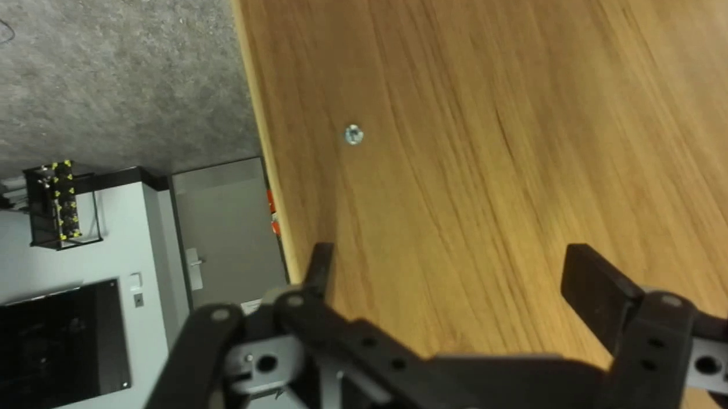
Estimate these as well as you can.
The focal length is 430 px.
Input: How far is the surface at (347, 133) away from the surface at (125, 218)? (in feet) Use a full sentence.
Output: distance from the surface at (347, 133) to the surface at (125, 218) is roughly 17.9 feet
Input: How far into the scene is the surface at (347, 133), counting from the camera? (in feet) Use a full sentence.
Output: The surface at (347, 133) is at a depth of 0.6 feet.
Input: Need the closer of the surface at (222, 372) and the surface at (177, 34) to the camera. Use a full sentence.
Output: From the camera's viewpoint, the closer of the surface at (222, 372) and the surface at (177, 34) is the surface at (222, 372).
Input: Would you say the surface at (99, 310) is behind the surface at (39, 76), depth-wise, from the camera's view? Reply YES or NO.
Output: YES
Input: Can you tell how far the surface at (125, 218) is from the camera? (in feet) Use a full sentence.
Output: The camera depth at the surface at (125, 218) is 16.0 feet.
Input: Quick one: depth of the surface at (102, 338)? (in feet) Use a full sentence.
Output: The surface at (102, 338) lies at roughly 15.0 feet from the camera.
Input: Tell me the distance between the surface at (39, 76) and the surface at (102, 338). (in feet) Use a full sentence.
Output: The distance separating the surface at (39, 76) and the surface at (102, 338) is roughly 9.8 feet.
